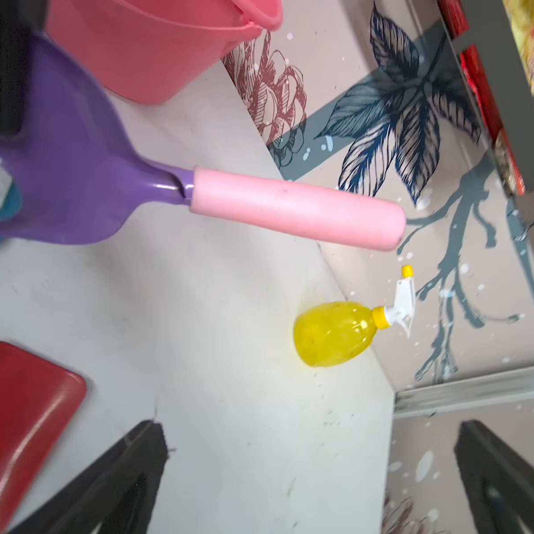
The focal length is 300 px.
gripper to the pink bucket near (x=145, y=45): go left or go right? From what I can see, left.
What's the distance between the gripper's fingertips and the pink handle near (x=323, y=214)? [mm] roughly 77 mm
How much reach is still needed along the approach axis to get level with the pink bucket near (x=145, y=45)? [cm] Looks like 27.8 cm.
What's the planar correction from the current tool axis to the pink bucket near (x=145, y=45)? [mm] You'd move 161 mm left and 134 mm up.
